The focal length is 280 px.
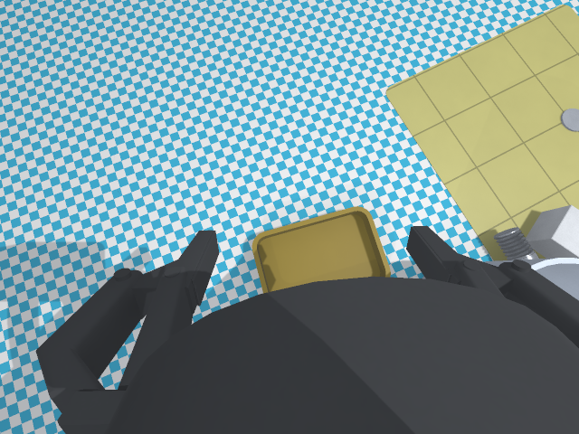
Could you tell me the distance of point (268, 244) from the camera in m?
0.246

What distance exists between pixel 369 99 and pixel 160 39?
22.7 cm

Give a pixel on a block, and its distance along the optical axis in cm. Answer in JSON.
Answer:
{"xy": [556, 233], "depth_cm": 22.2}

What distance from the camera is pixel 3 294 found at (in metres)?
0.241

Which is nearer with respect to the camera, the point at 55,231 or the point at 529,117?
the point at 55,231

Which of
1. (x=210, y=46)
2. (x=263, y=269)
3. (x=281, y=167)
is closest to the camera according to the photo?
(x=263, y=269)

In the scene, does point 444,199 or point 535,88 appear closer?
point 444,199

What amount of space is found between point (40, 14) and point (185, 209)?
0.275m

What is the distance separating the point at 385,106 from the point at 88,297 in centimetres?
32.7

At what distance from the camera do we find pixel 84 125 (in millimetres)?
272

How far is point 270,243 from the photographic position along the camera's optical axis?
0.809 feet

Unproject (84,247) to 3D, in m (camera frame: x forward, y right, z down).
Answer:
(0.249, -0.184, 0.027)

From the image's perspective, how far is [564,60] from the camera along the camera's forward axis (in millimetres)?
285

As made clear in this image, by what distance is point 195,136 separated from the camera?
0.270 meters

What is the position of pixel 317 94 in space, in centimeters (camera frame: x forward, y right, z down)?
(27.9, 2.9, -12.3)

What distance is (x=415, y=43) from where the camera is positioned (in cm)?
29.0

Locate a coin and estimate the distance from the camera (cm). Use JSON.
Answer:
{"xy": [571, 119], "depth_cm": 27.0}

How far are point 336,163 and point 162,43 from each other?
0.726 ft

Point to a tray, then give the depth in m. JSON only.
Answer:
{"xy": [320, 250], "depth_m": 0.245}

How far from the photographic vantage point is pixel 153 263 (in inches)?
9.70
